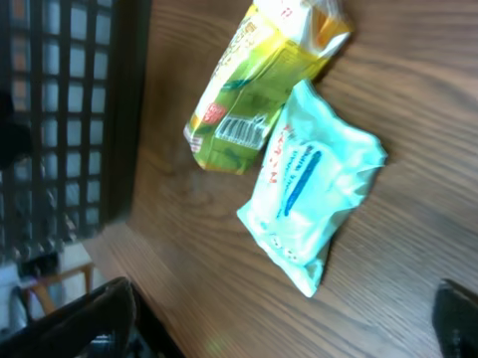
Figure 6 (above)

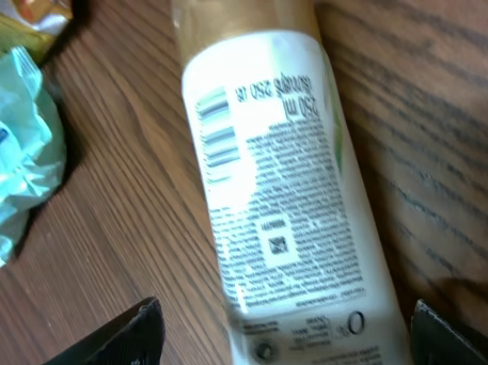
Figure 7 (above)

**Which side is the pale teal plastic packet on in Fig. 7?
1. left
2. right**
1. left

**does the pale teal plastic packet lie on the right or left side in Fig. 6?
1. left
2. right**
2. right

